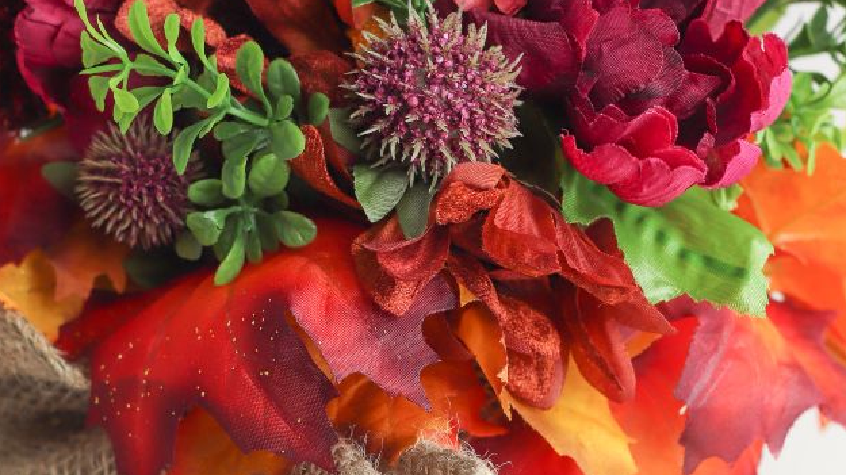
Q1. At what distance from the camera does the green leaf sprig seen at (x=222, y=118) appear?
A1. About 73.6 centimetres

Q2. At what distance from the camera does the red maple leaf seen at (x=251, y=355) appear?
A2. About 74.0 centimetres

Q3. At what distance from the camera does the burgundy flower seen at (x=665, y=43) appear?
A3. About 73.1 centimetres

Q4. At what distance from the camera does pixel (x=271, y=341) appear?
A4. About 73.9 centimetres

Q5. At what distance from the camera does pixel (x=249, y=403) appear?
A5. About 73.8 centimetres

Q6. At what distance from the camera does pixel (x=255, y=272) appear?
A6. About 75.5 centimetres

